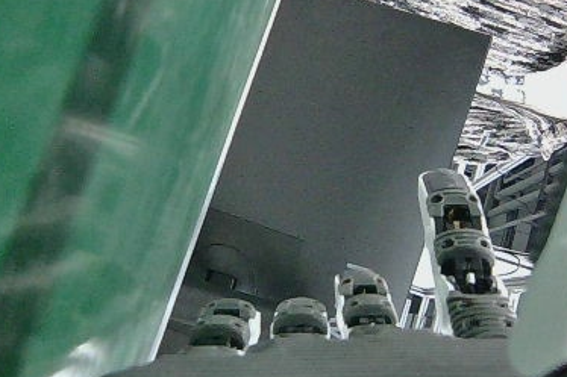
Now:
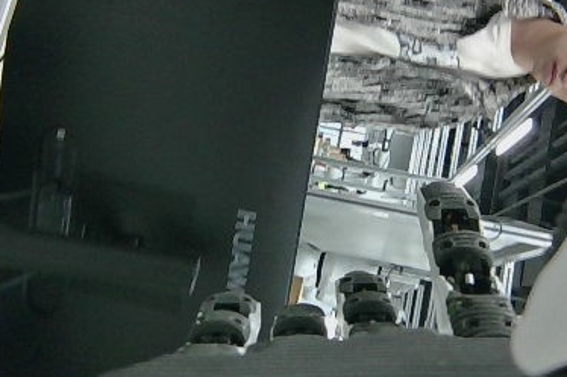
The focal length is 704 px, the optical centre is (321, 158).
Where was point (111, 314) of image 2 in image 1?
hidden
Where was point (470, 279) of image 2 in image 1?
on the gripper
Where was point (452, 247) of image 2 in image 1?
on the gripper
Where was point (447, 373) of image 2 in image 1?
on the gripper
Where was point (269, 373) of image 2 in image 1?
on the gripper
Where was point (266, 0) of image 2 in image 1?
[409, 32]
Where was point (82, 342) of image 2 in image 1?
out of view
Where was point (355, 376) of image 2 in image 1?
on the gripper
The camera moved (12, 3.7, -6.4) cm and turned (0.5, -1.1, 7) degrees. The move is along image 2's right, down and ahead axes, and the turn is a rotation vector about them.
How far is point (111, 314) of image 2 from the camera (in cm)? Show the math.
Match in image 1: hidden, so can't triangulate
Depth by eye ≈ 69.1 cm
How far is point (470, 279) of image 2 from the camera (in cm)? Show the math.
Match in image 1: it moves with the camera, so can't triangulate
Depth by eye ≈ 19.4 cm
